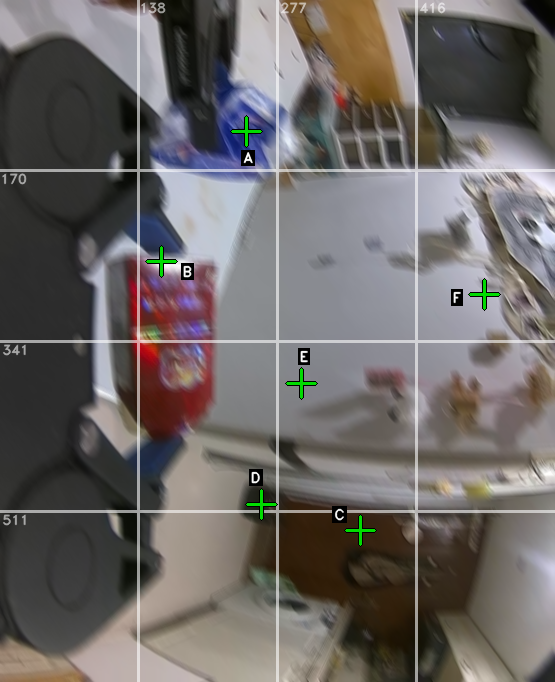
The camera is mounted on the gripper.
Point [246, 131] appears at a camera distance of 20.6 cm.
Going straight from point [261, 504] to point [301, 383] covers 152.8 cm.
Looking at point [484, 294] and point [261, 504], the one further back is point [261, 504].
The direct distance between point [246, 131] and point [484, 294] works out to 86.7 cm.
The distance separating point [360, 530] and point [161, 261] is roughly 278.9 cm.
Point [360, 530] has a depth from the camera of 225.2 cm.
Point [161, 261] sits 11.1 cm from the camera.
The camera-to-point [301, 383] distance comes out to 85.8 cm.
